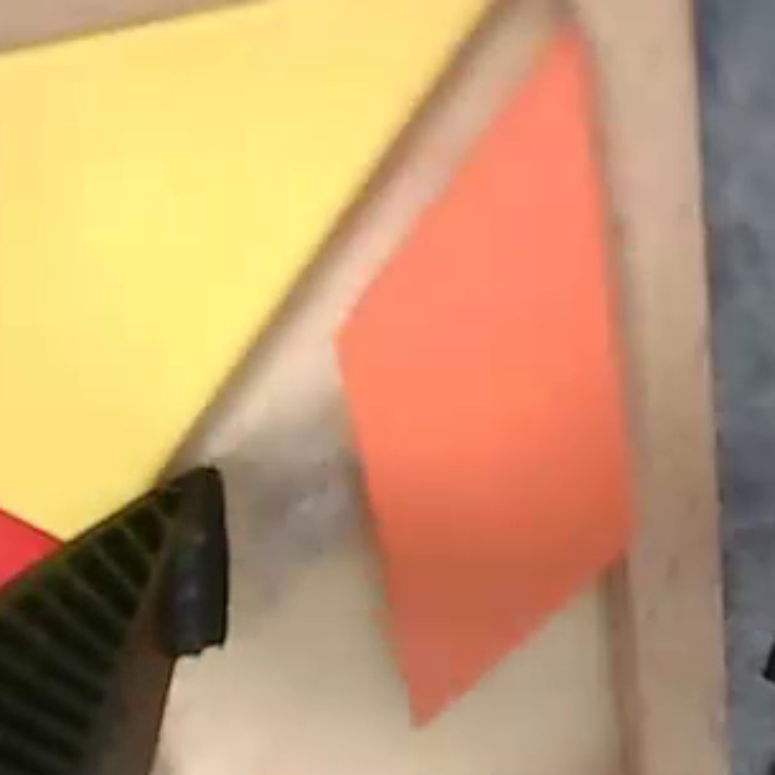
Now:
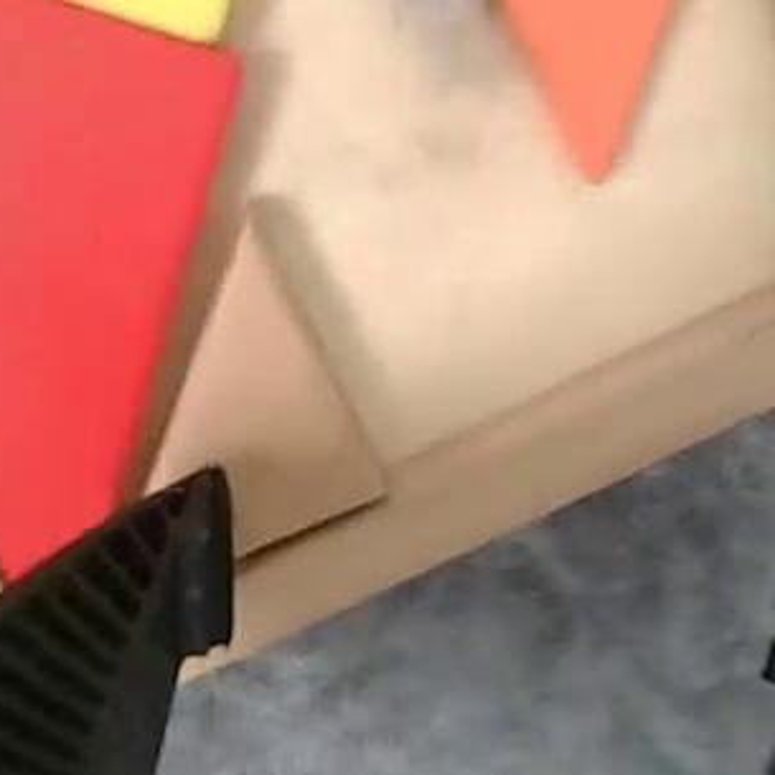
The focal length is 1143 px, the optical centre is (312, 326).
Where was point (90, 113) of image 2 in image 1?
out of view
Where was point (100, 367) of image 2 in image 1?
out of view
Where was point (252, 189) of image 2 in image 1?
hidden
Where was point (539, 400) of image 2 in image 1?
out of view
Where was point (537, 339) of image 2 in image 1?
out of view
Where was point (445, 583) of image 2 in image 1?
out of view
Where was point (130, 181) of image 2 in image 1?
out of view
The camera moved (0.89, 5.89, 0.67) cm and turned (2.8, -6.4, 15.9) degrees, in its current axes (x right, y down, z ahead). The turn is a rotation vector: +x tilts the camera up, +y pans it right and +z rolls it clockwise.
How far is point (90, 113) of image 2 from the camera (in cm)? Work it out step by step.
In image 1: out of view, so can't triangulate
Estimated depth ≈ 11.0 cm
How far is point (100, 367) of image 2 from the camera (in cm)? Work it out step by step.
In image 1: out of view, so can't triangulate
Estimated depth ≈ 11.9 cm
